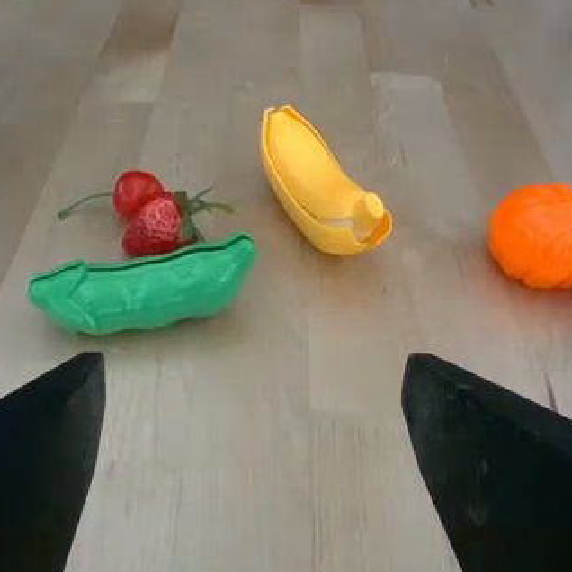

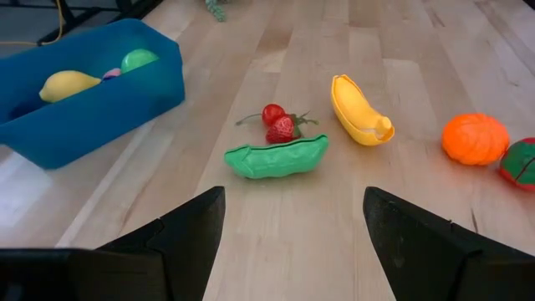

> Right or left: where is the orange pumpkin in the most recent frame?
right
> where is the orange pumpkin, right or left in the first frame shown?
right
